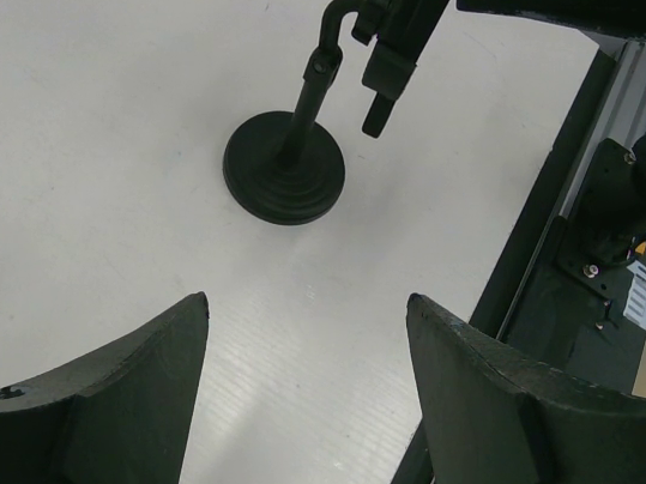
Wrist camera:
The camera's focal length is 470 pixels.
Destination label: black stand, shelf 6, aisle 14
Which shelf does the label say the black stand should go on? shelf 6
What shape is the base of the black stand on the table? The base is a round, flat disc.
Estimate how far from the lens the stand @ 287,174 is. Depth: 16.3 inches.
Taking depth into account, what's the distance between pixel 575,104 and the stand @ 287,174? Around 15.4 inches, point to point.
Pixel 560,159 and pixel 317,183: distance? ~11.8 inches
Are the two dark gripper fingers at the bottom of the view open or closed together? The gripper fingers are open, with a gap between them.
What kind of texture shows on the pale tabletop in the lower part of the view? faint fine lines
